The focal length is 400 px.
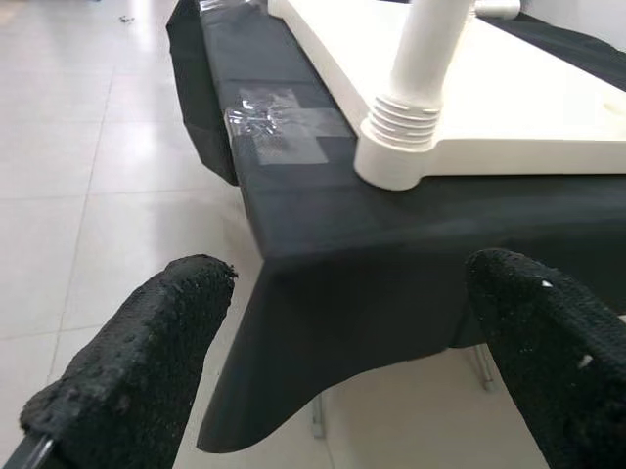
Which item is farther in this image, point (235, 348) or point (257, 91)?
point (257, 91)

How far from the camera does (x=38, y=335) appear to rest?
2.906ft

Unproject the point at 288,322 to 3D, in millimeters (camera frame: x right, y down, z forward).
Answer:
(-20, 55, 254)

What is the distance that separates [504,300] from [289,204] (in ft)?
0.627

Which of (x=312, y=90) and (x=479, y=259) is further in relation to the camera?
(x=312, y=90)

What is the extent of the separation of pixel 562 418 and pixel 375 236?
18.0 centimetres

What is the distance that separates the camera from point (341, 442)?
0.826 meters

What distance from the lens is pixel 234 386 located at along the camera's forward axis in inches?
10.94

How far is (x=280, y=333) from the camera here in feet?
0.846

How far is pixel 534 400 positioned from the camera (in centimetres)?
7.4

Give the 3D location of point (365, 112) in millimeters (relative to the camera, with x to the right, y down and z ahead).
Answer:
(37, -99, 318)

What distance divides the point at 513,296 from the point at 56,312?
1.097 meters

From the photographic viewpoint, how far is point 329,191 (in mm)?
277

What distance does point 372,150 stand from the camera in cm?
27.3

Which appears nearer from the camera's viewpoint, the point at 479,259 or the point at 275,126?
the point at 479,259

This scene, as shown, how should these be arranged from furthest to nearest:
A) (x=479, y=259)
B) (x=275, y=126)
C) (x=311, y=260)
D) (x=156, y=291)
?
(x=275, y=126) → (x=311, y=260) → (x=479, y=259) → (x=156, y=291)

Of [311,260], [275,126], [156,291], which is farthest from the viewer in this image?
[275,126]

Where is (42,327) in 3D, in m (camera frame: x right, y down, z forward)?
(-0.632, 0.207, 0.902)

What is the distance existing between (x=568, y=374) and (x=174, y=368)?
0.067 m

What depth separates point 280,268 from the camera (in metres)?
0.233

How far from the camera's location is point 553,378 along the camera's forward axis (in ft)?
0.227

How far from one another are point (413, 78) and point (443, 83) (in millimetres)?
21

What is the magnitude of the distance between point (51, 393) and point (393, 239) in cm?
20.7
